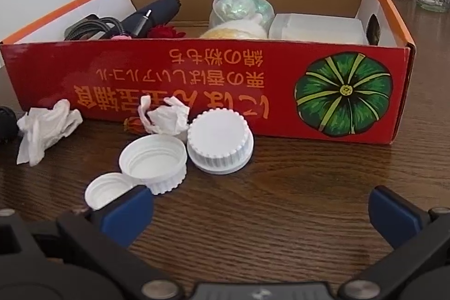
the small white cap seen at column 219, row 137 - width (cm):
3.9
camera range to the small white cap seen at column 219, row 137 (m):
0.204
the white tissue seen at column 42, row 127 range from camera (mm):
212
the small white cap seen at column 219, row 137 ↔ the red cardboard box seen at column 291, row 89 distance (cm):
5.2
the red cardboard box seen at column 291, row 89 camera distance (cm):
20.8
